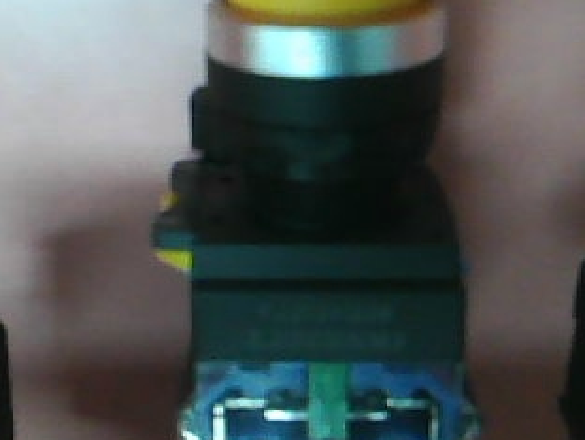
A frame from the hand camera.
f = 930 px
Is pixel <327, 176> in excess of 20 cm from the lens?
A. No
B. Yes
A.
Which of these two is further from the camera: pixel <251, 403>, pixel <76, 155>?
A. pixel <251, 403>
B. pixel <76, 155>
B.
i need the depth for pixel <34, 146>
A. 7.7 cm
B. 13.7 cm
B.
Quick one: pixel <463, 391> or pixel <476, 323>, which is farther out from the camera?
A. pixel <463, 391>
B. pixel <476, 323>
B.
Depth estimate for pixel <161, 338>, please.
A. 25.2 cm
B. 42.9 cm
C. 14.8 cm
C.
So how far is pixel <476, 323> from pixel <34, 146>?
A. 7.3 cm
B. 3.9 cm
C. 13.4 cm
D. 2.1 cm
A.
